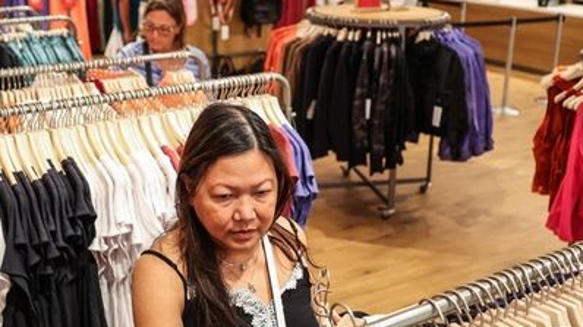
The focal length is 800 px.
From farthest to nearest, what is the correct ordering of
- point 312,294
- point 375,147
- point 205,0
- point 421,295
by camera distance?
point 205,0 → point 375,147 → point 421,295 → point 312,294

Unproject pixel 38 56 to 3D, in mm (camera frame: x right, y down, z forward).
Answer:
(-1322, -559, 4145)

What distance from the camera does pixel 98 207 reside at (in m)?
2.47

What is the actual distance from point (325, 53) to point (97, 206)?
127 inches

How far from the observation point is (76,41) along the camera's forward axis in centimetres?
436

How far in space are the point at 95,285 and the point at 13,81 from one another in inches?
63.6

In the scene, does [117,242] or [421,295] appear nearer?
[117,242]

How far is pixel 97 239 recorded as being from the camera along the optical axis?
246cm

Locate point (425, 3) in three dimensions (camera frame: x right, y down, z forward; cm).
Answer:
(198, -236, 1217)

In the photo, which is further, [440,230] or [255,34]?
[255,34]

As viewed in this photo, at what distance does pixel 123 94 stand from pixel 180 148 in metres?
0.27

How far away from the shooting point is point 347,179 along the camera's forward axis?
6.58m

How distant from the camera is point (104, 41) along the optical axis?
391 inches

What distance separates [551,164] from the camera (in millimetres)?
3940

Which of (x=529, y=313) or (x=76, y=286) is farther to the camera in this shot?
(x=76, y=286)

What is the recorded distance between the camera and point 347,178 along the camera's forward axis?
21.7 ft

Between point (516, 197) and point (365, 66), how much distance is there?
183cm

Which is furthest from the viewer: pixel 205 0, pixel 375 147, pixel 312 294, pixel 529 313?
pixel 205 0

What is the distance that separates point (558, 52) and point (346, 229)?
5.87 meters

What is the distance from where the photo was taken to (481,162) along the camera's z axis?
7139 mm

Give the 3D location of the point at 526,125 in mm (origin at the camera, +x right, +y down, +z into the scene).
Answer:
(2404, -383, 8389)

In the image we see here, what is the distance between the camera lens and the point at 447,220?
5768mm

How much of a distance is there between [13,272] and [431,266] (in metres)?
3.21
